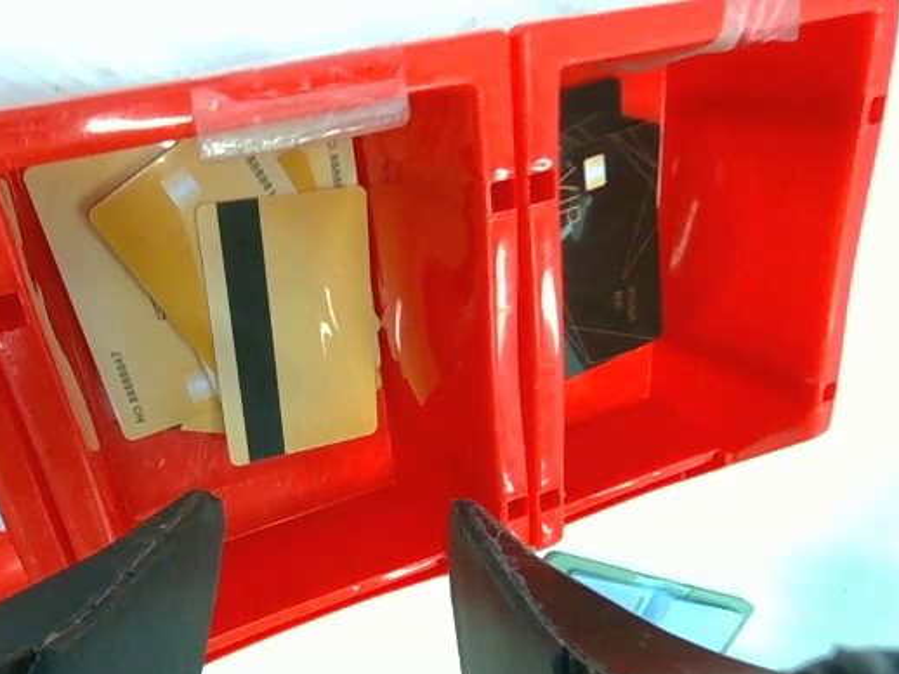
Tell me if the red plastic tray at (337, 508) would slide into a 0.076 m opening without touching the sides.
[A] No
[B] Yes
[A] No
Report the depth value at the red plastic tray at (337, 508).
[A] 0.152 m
[B] 0.281 m
[B] 0.281 m
